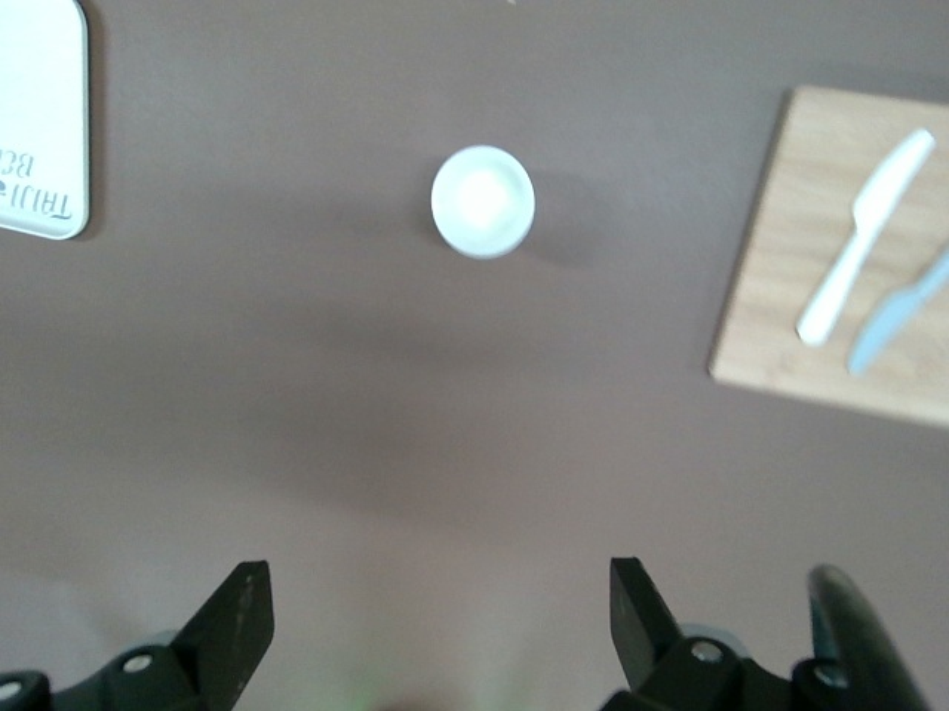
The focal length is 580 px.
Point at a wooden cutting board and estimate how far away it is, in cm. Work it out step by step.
Location: (835, 137)
Opposite edges: (828, 403), (882, 97)
Size in the image = sqrt((882 - 828)**2 + (403 - 97)**2) = 311 px
Physical size ~ 24.7 cm
Distance from the camera = focal length * physical size / size in the image = 580 * 24.7 / 311 = 46.1 cm
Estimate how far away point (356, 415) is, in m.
0.567
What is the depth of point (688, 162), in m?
0.464
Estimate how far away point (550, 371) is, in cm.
52.9
